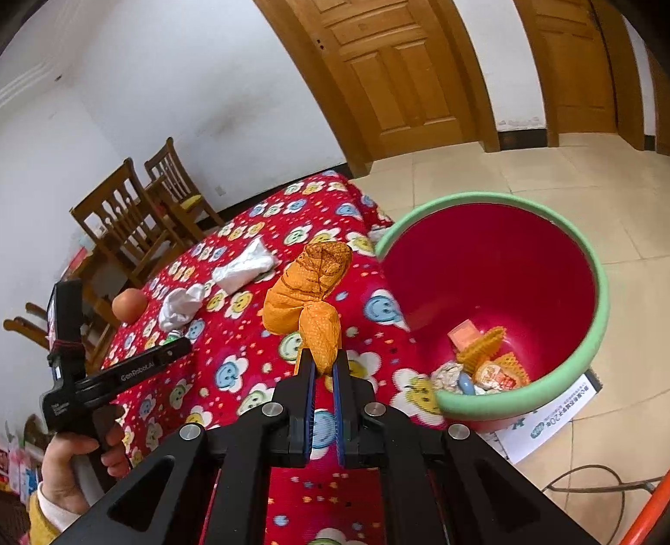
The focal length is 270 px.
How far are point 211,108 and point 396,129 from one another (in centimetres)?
127.7

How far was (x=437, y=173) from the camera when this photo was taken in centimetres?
136.5

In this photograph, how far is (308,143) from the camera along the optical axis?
5.280ft

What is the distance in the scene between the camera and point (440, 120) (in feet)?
4.739

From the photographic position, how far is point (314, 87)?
1304mm

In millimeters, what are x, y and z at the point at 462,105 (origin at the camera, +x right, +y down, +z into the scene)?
(808, -1065, 1319)

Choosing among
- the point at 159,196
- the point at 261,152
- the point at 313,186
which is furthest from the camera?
the point at 261,152

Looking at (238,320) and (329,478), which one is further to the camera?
(238,320)

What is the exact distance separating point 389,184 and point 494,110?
808mm

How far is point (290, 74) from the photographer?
125.5cm

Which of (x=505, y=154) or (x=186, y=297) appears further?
(x=505, y=154)

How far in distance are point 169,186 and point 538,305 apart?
2.063m

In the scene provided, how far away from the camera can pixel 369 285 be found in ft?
0.698

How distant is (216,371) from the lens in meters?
0.219

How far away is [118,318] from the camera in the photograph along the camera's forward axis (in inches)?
15.57

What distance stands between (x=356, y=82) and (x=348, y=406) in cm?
182.8

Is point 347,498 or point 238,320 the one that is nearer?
point 347,498

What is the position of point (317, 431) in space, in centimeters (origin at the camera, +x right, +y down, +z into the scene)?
(-1.0, 9.6, 14.2)

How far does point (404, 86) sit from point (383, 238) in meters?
1.588

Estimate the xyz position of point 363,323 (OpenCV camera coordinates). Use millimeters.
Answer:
(20, 36, 188)

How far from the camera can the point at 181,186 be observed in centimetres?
161.5

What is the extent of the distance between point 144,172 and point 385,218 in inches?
98.46

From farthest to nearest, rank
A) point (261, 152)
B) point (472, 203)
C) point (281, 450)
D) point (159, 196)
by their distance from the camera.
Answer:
point (261, 152), point (159, 196), point (472, 203), point (281, 450)
